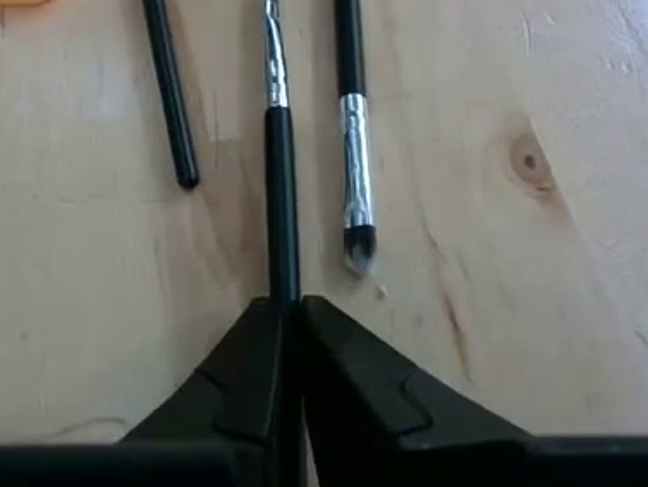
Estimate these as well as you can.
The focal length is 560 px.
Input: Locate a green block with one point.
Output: I don't see the green block anywhere in the frame.
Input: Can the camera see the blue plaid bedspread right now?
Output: no
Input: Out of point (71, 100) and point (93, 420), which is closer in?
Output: Point (93, 420) is nearer the lens.
